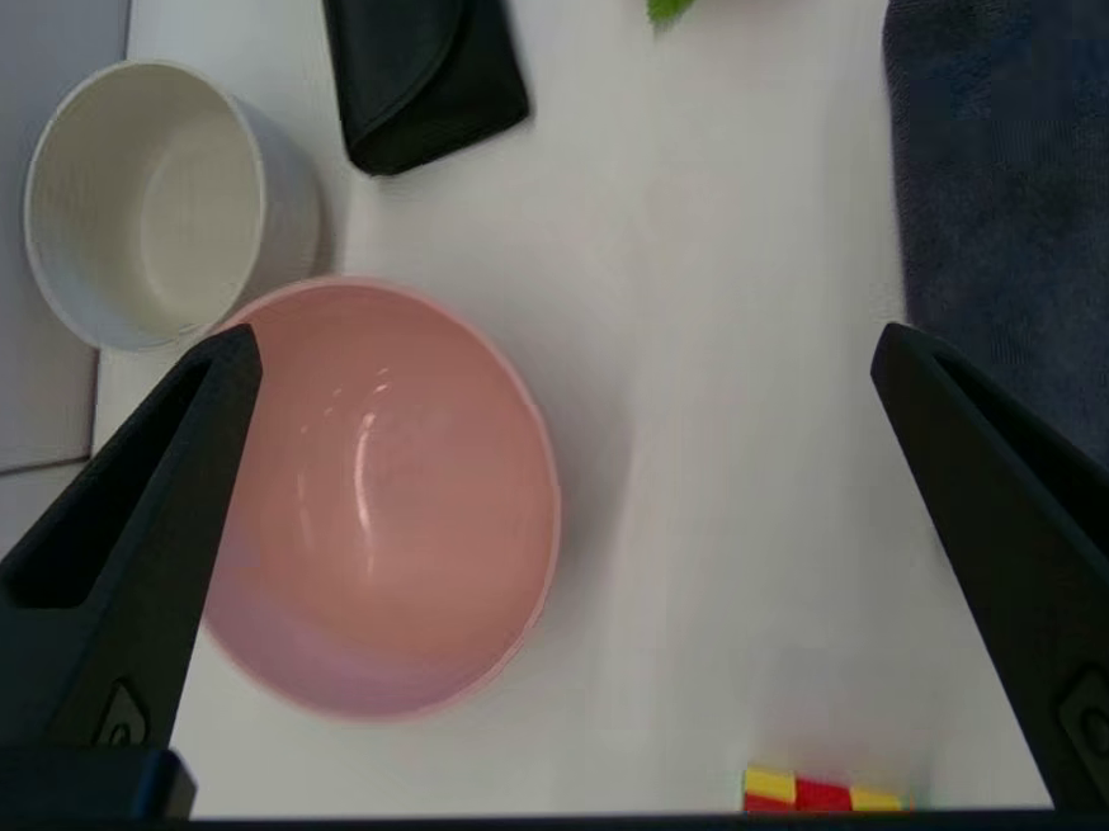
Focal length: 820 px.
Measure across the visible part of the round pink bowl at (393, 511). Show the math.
True size: about 14.5 cm
Edge pixels: (371, 718), (402, 289)
Apparent size = sqrt((402 - 371)^2 + (718 - 289)^2) = 430 px
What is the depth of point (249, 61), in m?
0.36
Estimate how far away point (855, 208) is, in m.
0.29
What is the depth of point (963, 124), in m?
0.26
